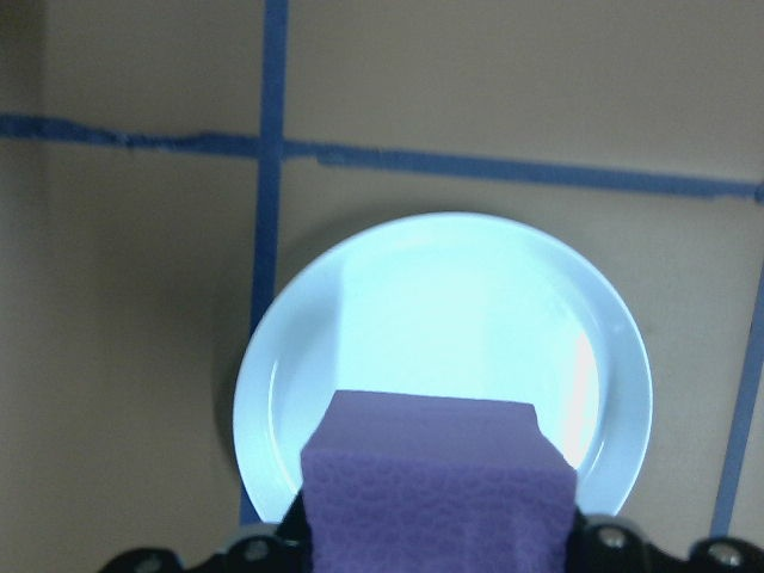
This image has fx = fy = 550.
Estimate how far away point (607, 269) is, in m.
0.26
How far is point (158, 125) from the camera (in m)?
0.24
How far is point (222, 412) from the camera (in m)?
0.26
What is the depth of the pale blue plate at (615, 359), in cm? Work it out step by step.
Physical size ≈ 18.7 cm
Edge pixels: (240, 370), (647, 361)
Size in pixels = √((647 - 240)² + (370 - 361)²) = 407 px
Depth = focal length × physical size / size in pixels = 550 × 18.7 / 407 = 25.3 cm
